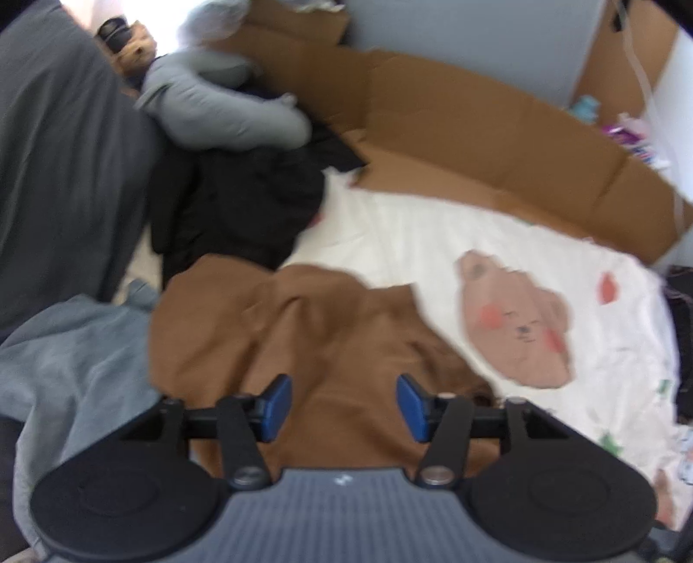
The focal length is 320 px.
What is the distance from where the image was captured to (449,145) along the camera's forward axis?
50.9 centimetres

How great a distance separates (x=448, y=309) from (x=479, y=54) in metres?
0.427

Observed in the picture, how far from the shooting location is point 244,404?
3.78 inches

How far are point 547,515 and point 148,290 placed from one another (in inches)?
17.50

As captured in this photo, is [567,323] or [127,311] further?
[567,323]

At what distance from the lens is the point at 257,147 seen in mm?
374

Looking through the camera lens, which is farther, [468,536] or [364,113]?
[364,113]

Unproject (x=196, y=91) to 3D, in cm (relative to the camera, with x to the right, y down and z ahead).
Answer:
(-18.8, -26.4, 30.7)

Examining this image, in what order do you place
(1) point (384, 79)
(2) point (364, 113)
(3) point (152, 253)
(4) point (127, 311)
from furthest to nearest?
(2) point (364, 113) → (1) point (384, 79) → (3) point (152, 253) → (4) point (127, 311)

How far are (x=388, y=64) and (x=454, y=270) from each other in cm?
36.8

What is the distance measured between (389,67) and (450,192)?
25.0 centimetres

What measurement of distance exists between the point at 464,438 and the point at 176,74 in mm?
486

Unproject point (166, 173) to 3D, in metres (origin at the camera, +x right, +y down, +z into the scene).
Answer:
(-0.238, -0.170, 0.353)

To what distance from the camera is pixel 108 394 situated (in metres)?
0.226

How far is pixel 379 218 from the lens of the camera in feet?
1.512

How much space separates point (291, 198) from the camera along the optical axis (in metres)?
0.377

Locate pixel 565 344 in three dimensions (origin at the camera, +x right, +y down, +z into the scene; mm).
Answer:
(319, 62, 384)

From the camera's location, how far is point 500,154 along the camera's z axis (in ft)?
1.562

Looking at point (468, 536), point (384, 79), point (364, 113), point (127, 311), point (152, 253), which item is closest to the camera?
point (468, 536)

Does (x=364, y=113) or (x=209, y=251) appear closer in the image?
(x=209, y=251)

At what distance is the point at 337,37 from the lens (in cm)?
39.8

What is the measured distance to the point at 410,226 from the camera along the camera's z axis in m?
0.459

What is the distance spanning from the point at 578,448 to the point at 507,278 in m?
0.419
